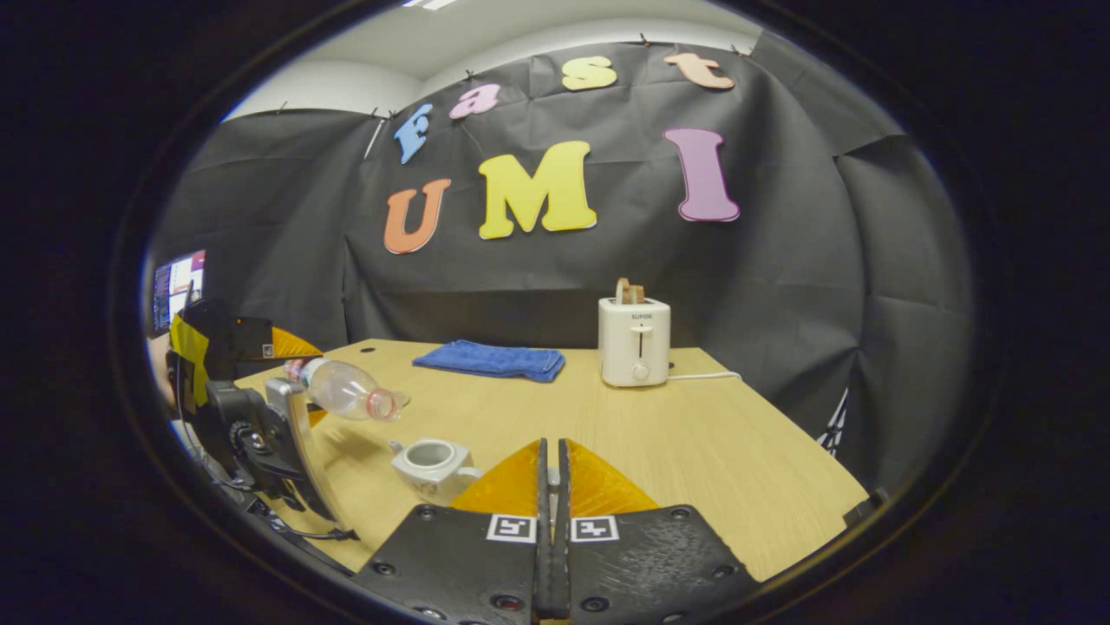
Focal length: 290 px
- Set the gripper width for the white toaster: how wide is it in inches? Roughly is fine.
- 5 inches
- Which is nearest the camera out of the table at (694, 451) and the white toaster?
- The table
- Need depth of the folded blue cloth from the camera. In inches, please. Roughly is fine.
- 26 inches
